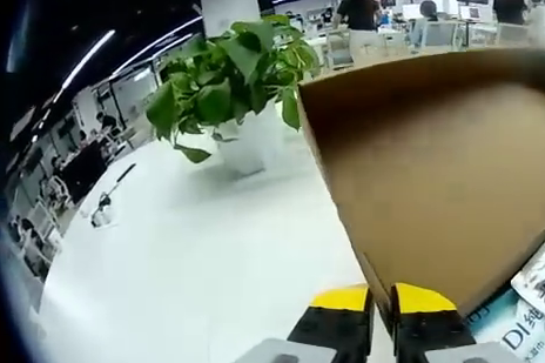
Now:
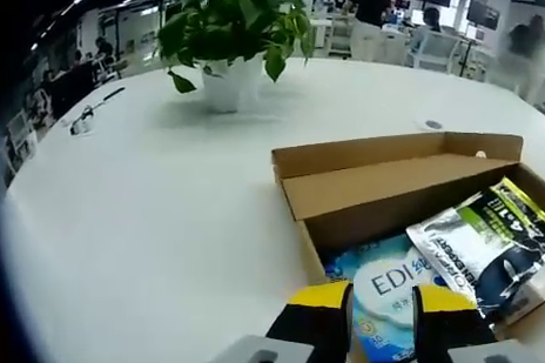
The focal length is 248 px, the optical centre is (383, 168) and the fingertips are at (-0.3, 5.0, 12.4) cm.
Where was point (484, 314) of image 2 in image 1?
out of view
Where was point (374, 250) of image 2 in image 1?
[485, 318]
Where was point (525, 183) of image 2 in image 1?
out of view
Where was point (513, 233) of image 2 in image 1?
out of view
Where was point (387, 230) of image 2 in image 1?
[493, 292]
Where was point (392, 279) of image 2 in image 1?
[510, 341]
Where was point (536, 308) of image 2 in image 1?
out of view
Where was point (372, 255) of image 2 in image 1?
[485, 323]
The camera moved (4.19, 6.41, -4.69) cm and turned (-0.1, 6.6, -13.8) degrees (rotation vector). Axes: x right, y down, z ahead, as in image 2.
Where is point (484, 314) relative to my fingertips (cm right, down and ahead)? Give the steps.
Match in image 1: out of view, so can't triangulate
Depth ≈ 17.6 cm
Right of the camera ≈ 8.8 cm
Down from the camera ≈ 12.6 cm
From the fingertips = (right, down, depth) − fingertips = (8.8, 12.6, 17.6) − (-0.3, 5.0, 12.4) = (9.1, 7.6, 5.2) cm
Between the fingers? no
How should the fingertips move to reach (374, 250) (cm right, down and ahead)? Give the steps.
Match in image 1: (485, 318)
Lens distortion: too large to triangulate
Depth ≈ 22.4 cm
Right of the camera ≈ -0.9 cm
Down from the camera ≈ 7.7 cm
From the fingertips = (right, down, depth) − fingertips = (-0.9, 7.7, 22.4) − (-0.3, 5.0, 12.4) = (-0.6, 2.7, 10.0) cm
Between the fingers? no
